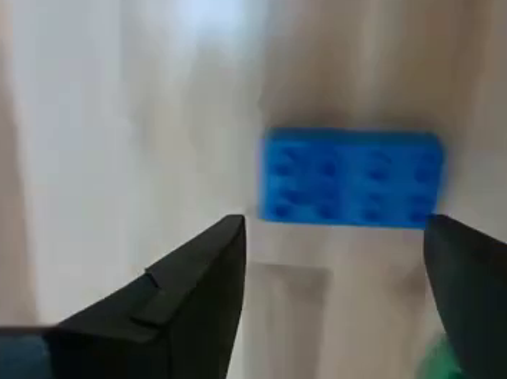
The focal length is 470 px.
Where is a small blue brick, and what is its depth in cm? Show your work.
Position in the image: (353, 179)
Opposite edges: (261, 173), (443, 181)
Span in pixels = sqrt((443 - 261)^2 + (181 - 173)^2) = 182 px
True span: about 6.5 cm
Depth = focal length * true span / span in pixels = 470 * 6.5 / 182 = 16.8 cm
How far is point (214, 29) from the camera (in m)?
0.166
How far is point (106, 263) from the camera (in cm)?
20.3
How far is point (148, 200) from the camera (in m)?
0.192
